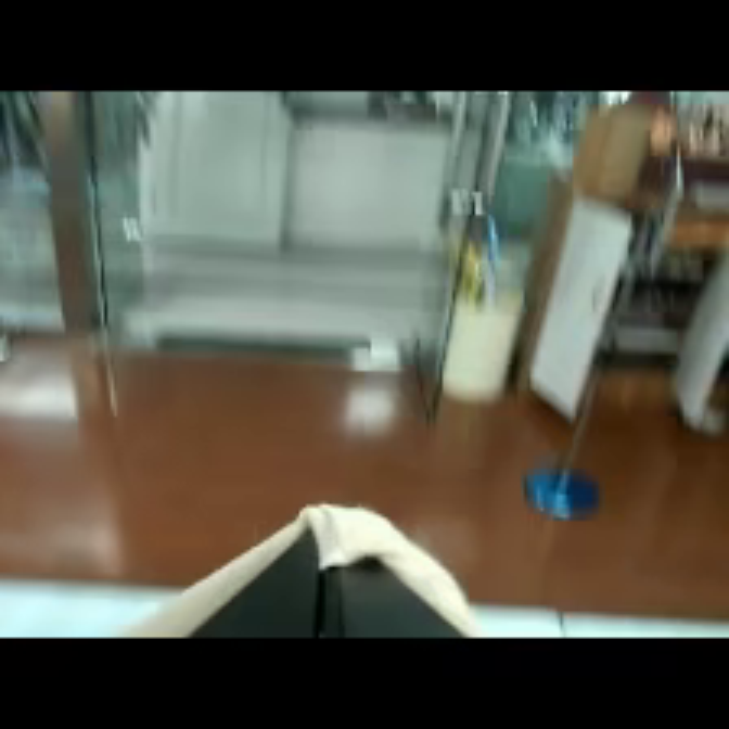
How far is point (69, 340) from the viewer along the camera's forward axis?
1.57m

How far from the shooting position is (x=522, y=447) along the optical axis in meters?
1.36

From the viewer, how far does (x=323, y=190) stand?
159.4cm

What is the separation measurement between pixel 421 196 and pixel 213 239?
46.5cm

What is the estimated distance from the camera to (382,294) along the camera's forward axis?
1.71 m

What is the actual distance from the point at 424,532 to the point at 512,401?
0.49 m

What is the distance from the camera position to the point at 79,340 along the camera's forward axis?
5.157ft

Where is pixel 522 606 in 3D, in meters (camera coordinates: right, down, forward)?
(0.280, 0.274, 1.016)

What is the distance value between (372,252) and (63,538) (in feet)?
3.10

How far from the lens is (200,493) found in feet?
3.81

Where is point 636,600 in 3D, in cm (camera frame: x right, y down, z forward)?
(44.9, 27.3, 105.0)

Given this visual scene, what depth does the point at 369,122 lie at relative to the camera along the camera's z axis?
1502mm

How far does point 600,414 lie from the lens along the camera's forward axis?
58.77 inches

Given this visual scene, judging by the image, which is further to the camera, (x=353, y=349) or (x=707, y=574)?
(x=353, y=349)

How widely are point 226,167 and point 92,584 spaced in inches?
37.36

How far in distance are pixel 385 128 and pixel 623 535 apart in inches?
35.45

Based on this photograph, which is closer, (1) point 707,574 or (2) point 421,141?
(1) point 707,574

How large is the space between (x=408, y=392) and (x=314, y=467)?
0.34 meters

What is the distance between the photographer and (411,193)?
1.58 m

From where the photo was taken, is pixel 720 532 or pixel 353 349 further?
pixel 353 349

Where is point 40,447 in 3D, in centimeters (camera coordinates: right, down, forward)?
(-45.4, 6.8, 122.9)
